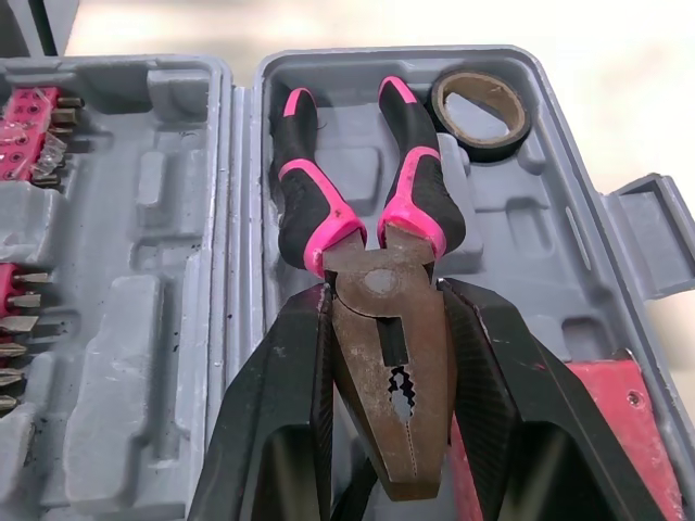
Query: With the least rotation, the arm should get the tape roll off the edge of the image. Should the camera yaw right or left?
Result: Left.
Query: Should a rope on the tape roll be pulled leftwards to centre it in the frame?
Result: Yes.
